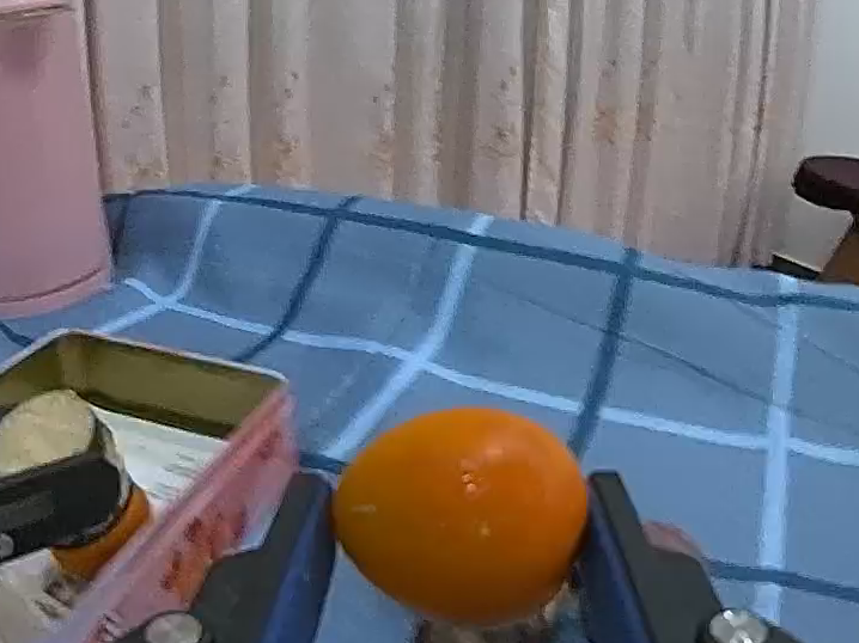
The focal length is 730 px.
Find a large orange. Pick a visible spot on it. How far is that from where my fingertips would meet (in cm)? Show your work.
Where the fingertips would meet: pixel (455, 511), depth: about 12.9 cm
Large orange: pixel (461, 513), depth: about 9.8 cm
Forward = object depth - fingertip depth = 9.8 - 12.9 = -3.1 cm
Right of the fingertips: about 0.1 cm
Down from the fingertips: about -0.9 cm
Distance = sqrt(forward^2 + right^2 + down^2) = sqrt((-3.1)^2 + 0.1^2 + (-0.9)^2) = 3.2 cm
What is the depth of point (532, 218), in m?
1.700
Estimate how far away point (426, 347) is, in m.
0.441
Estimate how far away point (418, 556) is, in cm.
9.8
